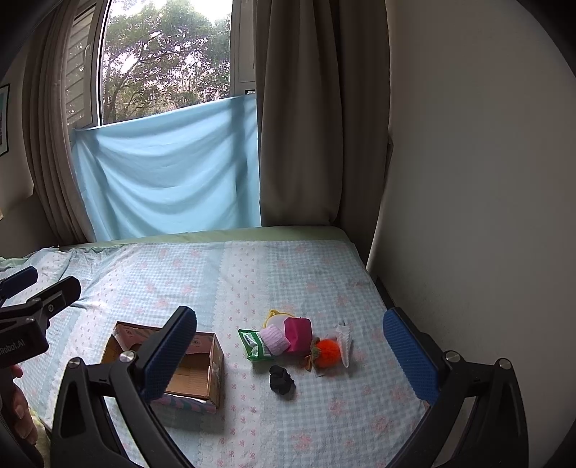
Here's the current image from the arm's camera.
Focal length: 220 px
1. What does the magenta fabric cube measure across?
6.9 cm
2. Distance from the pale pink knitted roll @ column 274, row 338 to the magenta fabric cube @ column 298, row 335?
5.9 cm
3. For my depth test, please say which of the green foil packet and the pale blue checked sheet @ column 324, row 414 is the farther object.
the green foil packet
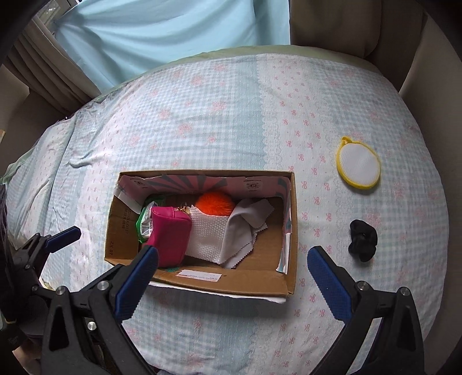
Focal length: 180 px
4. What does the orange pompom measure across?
4.2 cm
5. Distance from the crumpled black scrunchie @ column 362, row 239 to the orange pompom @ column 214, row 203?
26.1 cm
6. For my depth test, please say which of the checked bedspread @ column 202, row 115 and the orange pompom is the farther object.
the checked bedspread
